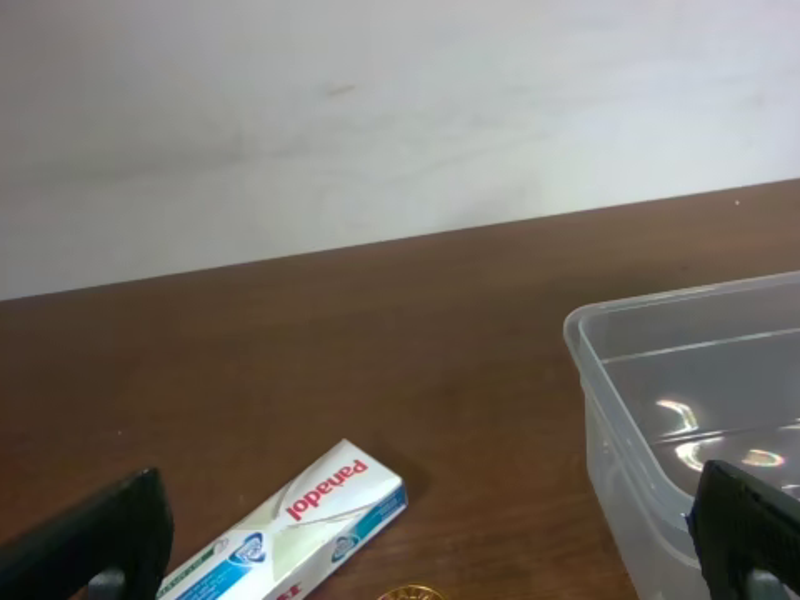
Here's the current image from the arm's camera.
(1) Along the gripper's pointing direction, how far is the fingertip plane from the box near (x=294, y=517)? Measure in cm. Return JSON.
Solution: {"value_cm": 12.0}
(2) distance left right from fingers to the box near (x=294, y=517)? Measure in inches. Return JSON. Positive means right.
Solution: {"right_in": -2.8}
